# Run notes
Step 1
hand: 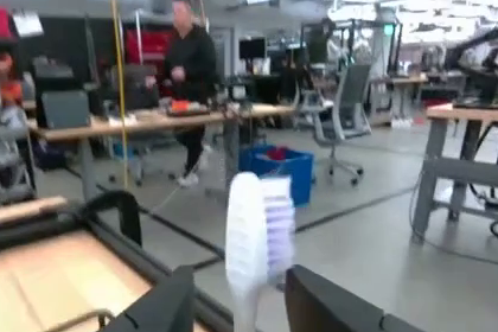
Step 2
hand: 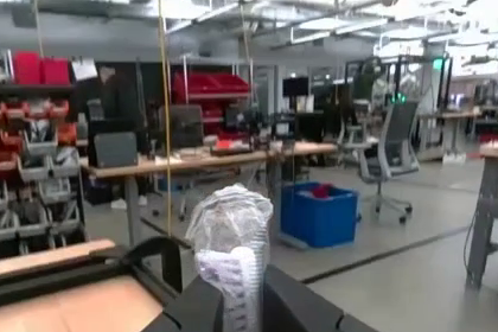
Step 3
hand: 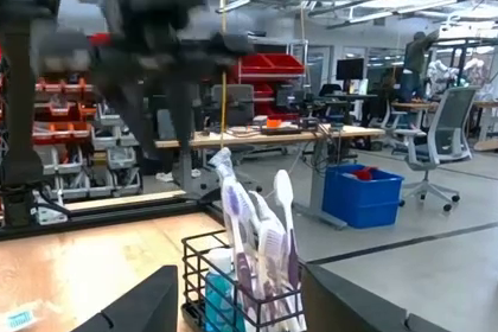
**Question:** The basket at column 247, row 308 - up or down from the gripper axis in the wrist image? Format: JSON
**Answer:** {"value": "down"}

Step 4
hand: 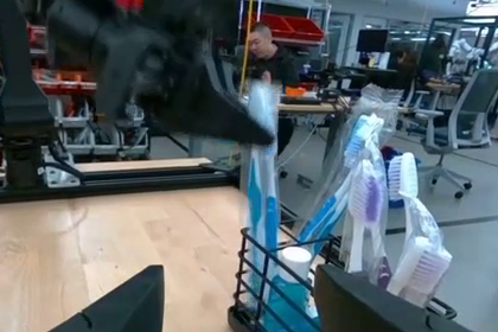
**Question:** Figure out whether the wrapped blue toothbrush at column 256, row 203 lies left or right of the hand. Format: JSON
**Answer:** {"value": "right"}

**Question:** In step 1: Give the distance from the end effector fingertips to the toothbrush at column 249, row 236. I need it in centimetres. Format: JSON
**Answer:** {"value_cm": 1.3}

